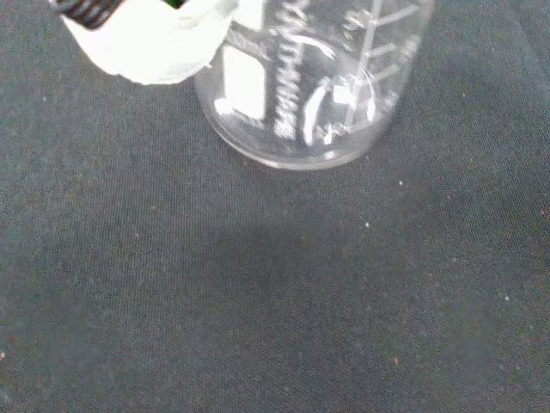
Along the camera's viewing axis, the spot at pixel (288, 237) is 146 millimeters out.
Relative to the camera, the spot at pixel (512, 41) sits at a depth of 196 millimeters.
Looking through the camera, the spot at pixel (151, 362) is about 126 millimeters away.
